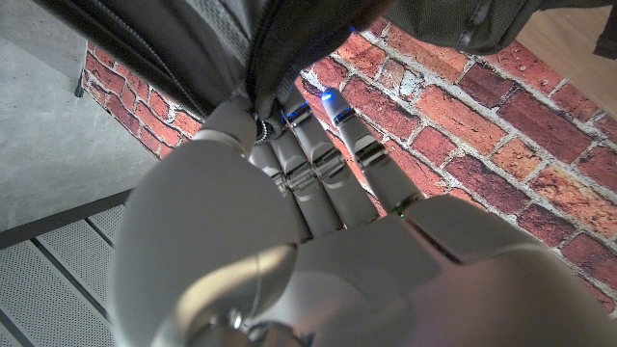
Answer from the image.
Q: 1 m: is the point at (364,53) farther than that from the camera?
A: no
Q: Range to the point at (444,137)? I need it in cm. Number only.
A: 49.2
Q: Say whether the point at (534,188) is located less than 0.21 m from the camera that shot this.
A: no
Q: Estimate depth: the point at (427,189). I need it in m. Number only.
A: 0.537
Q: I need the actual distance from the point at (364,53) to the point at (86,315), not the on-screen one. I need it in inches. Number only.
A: 56.6
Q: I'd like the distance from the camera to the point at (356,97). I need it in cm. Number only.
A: 52.4
